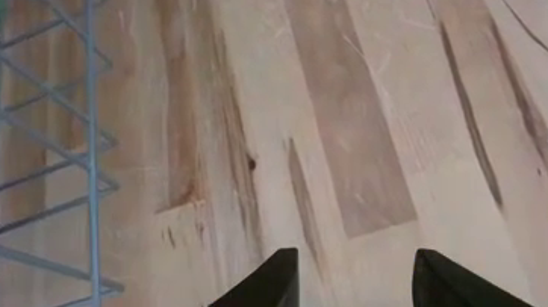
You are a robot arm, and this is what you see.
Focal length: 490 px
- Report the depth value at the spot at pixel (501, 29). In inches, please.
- The spot at pixel (501, 29) sits about 12.5 in away.
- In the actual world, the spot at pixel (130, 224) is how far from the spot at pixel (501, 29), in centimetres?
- It comes to 28.4 cm.
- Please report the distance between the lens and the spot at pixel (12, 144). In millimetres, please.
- 422 mm or so.
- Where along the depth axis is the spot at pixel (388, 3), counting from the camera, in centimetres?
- Around 35.7 cm.
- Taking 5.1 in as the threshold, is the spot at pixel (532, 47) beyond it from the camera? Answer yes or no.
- yes
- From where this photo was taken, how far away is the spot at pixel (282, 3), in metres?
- I'd estimate 0.390 m.
